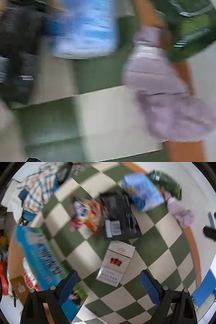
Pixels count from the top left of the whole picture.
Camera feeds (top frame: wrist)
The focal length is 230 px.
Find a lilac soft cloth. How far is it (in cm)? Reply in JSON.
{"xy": [168, 99], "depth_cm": 22.2}
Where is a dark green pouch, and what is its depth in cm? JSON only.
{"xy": [181, 2], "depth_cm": 20.1}
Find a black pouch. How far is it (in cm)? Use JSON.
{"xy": [17, 51], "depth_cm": 23.1}
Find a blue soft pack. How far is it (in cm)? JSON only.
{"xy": [84, 15], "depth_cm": 21.0}
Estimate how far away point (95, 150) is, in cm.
24.5
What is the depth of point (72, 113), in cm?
24.6
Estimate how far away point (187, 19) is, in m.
0.204
